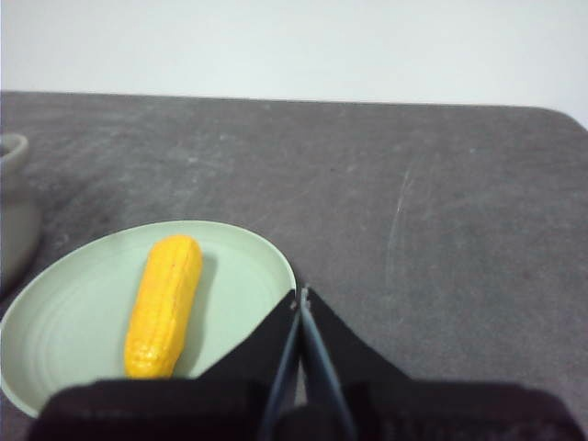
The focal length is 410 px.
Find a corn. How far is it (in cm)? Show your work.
Location: (156, 335)
Endpoints: (136, 301), (189, 313)
Size in the image = √((189 − 136)² + (313 − 301)²) = 54 px
Actual size ≈ 3.5 cm
Distance = focal length × actual size ÷ size in the image = 410 × 3.5 ÷ 54 = 26.6 cm
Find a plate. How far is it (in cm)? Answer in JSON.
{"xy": [64, 326], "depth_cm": 30.0}
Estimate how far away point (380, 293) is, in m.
0.33
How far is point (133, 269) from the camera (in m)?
0.35
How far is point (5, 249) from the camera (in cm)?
30.3
